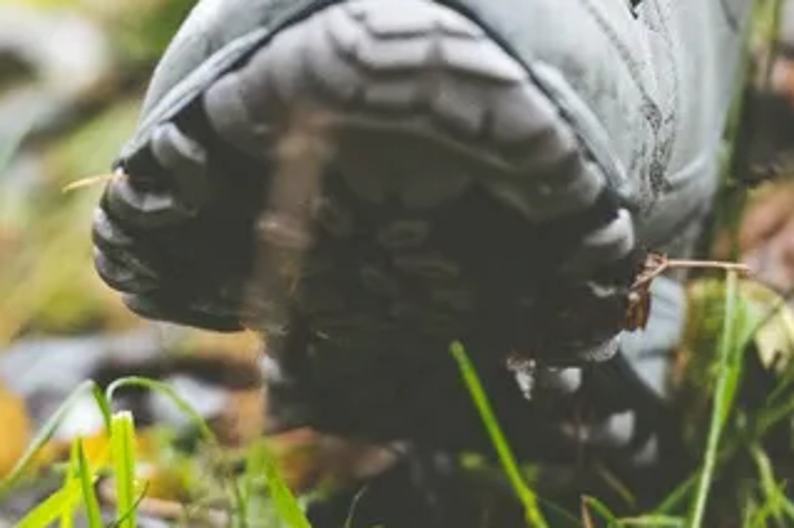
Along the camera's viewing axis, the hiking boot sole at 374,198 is 48.5 centimetres out.
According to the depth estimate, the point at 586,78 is 49.2 centimetres from the camera.
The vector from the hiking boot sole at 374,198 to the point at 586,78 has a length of 4.5 centimetres.
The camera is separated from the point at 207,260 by 50.9 centimetres.
